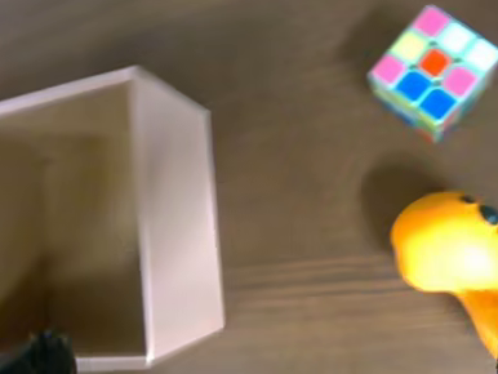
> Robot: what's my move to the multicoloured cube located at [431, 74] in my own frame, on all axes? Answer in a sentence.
The fingertips need to go 3.7 in to the right, 1.3 in up and 7.7 in forward.
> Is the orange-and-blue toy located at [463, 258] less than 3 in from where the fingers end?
No.
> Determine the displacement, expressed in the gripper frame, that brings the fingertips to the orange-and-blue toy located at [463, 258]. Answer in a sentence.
It's 4.2 in to the right, 2.3 in down and 5.1 in forward in the gripper's frame.
